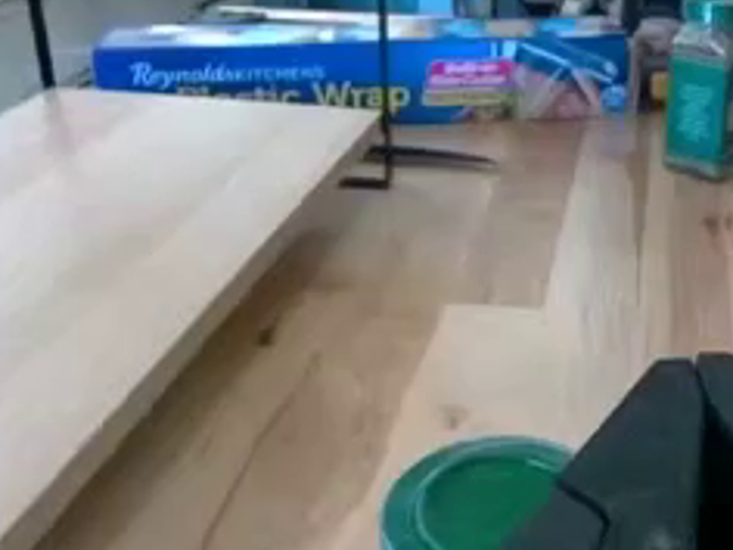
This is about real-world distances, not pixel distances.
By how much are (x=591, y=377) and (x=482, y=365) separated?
46mm

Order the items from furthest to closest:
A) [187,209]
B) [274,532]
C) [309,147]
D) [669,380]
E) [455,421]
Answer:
[309,147]
[187,209]
[455,421]
[274,532]
[669,380]

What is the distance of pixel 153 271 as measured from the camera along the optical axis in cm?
42.7

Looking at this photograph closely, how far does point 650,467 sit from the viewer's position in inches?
2.92

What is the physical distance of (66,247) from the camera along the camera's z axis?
0.452 m

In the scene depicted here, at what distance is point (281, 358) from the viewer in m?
0.444

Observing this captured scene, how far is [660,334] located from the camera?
1.417 feet

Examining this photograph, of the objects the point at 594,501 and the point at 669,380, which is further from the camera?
the point at 669,380

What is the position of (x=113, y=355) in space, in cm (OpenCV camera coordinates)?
(-8.3, 2.7, 37.4)

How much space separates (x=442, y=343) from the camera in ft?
1.449

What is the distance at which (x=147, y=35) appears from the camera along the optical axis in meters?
0.678

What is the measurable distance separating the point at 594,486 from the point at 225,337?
39.8 cm

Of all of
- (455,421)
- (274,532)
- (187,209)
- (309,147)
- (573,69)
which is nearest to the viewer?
(274,532)

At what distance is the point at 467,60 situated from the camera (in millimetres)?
662

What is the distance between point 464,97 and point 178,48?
180 mm

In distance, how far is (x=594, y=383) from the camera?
0.404 m

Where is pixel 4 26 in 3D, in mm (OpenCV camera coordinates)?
(-1222, -873, 3839)

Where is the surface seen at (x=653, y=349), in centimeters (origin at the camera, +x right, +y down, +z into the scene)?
(12.3, 3.3, 42.0)

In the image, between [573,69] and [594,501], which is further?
[573,69]

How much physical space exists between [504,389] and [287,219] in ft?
0.416

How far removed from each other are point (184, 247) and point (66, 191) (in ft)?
0.284

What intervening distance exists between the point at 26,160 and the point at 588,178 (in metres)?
0.294
